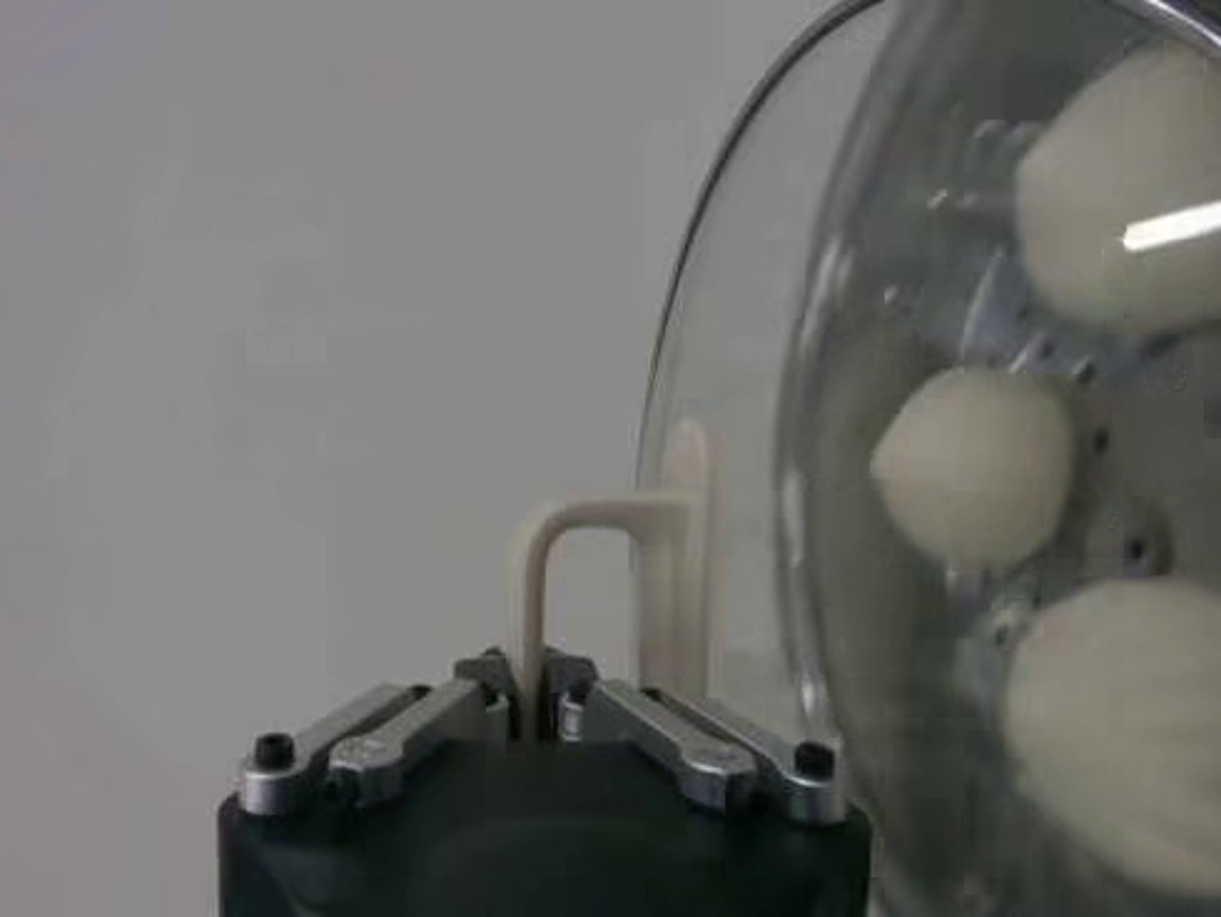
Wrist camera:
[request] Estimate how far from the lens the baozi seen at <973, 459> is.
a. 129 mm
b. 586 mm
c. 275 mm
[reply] c.
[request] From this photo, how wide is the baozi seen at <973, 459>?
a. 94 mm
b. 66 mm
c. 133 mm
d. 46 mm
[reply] b.
